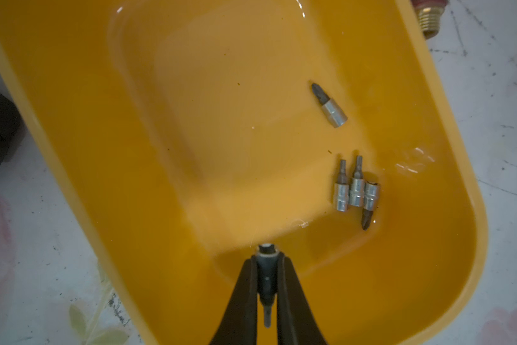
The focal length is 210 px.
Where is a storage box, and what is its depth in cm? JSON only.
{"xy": [65, 96], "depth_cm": 10.5}
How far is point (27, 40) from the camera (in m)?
0.10
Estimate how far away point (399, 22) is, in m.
0.09
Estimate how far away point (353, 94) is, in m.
0.14
